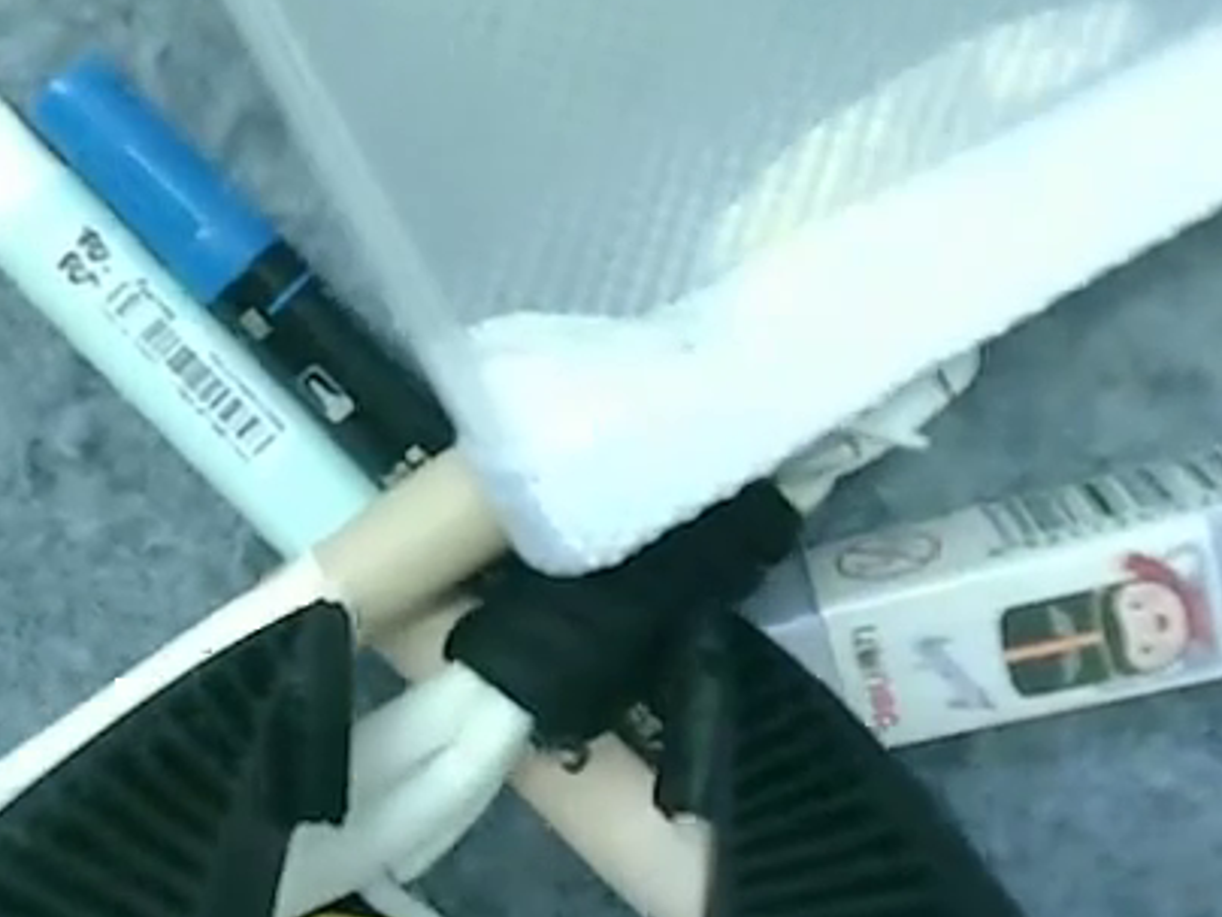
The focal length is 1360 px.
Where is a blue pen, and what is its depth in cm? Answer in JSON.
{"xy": [192, 240], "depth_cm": 13.0}
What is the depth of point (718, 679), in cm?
11.2
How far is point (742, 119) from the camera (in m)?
0.128
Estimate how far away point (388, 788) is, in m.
0.126
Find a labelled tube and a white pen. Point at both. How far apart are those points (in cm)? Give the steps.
Labelled tube: pixel (1087, 573), depth ≈ 12.2 cm
White pen: pixel (92, 282), depth ≈ 13.1 cm
Gap in the image plane ≈ 9.5 cm
Depth gap = 13.1 − 12.2 = 0.9 cm
Distance = √(gap in the image plane² + depth gap²) = √(9.5² + 0.9²) = 9.5 cm
